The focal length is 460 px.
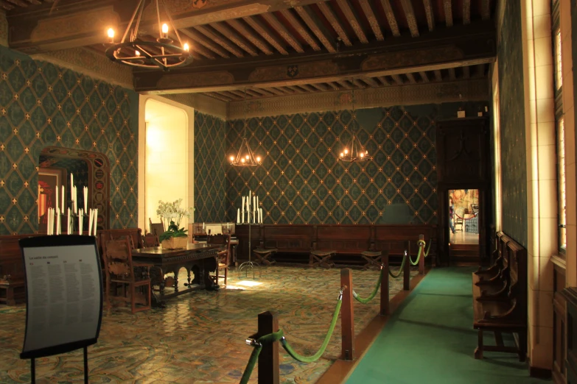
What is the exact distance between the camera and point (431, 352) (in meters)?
4.84

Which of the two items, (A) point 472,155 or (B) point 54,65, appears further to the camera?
(A) point 472,155

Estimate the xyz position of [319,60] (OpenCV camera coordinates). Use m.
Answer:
(0.66, -2.78, 9.77)

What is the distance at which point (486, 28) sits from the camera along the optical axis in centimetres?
838

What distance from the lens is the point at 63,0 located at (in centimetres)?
751

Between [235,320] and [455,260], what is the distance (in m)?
8.25

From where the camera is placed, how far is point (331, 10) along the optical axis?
7.98 meters

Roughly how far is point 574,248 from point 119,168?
30.8 ft

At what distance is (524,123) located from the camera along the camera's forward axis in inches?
186

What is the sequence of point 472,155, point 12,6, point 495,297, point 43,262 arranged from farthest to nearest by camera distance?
1. point 472,155
2. point 12,6
3. point 495,297
4. point 43,262

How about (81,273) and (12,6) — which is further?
(12,6)

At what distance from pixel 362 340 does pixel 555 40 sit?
3.58 meters

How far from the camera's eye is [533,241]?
4152 millimetres

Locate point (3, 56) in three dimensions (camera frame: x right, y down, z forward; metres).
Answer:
(-4.92, -2.34, 7.96)

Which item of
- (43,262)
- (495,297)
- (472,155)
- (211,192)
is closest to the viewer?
(43,262)

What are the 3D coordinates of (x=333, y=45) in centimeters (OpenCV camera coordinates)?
(91, -295, 930)

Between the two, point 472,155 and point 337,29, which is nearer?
point 337,29

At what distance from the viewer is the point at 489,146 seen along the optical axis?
11305 mm

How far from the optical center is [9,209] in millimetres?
8023

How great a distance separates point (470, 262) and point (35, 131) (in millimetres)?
10768

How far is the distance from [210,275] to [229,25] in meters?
4.73

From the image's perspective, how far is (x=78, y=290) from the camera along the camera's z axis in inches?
113

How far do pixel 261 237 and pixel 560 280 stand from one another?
33.1 feet
